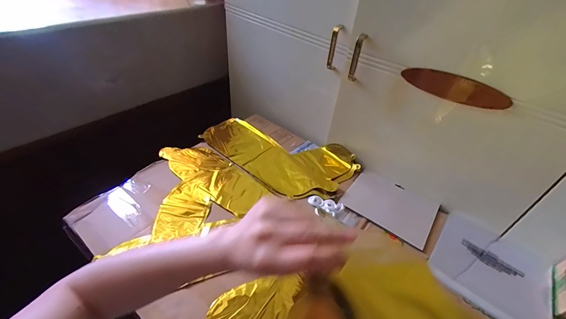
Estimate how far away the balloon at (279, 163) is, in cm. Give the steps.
Endpoints: (199, 136), (353, 176)
True span ≈ 43.8 cm
Span in the image = √((353 - 199)² + (176 - 136)²) = 159 px
Focal length ≈ 270 px
Distance from the camera = focal length · true span / span in the image = 270 · 43.8 / 159 = 74.4 cm
